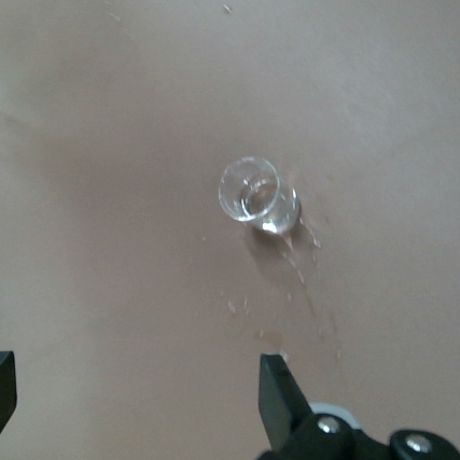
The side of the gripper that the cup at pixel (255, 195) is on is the right.
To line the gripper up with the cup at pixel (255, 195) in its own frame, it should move 8.8 cm to the right and 5.0 cm up.
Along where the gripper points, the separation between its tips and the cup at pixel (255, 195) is 20.5 cm.
